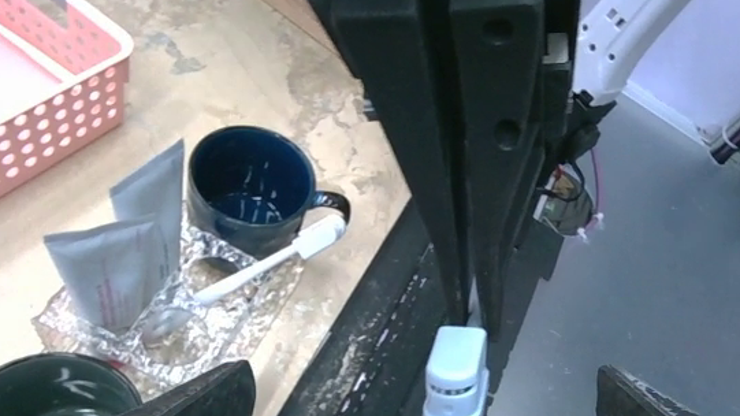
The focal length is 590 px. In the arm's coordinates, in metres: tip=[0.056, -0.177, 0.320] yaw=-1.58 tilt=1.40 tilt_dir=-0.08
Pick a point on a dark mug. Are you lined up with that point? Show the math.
Dark mug: pixel (253, 193)
Spot straight below the gripper: (422, 376)
Error right in the picture ≈ -0.056 m
Error up in the picture ≈ 0.262 m
Picture right, in the arm's axes = (cos(yaw), sin(yaw)) = (cos(-1.58), sin(-1.58)) = (-0.009, -1.000)
Picture up, in the arm's axes = (-sin(yaw), cos(yaw)) = (1.000, -0.009)
Move = error right × picture right + error up × picture up = -0.056 × (-0.009, -1.000) + 0.262 × (1.000, -0.009) = (0.263, 0.054) m
New position = tip + move = (0.056, -0.177) + (0.263, 0.054) = (0.319, -0.123) m
Length of the move = √(0.263² + 0.054²) = 0.268 m
Lined up (within 0.02 m)? 0.268 ≥ 0.02, so no
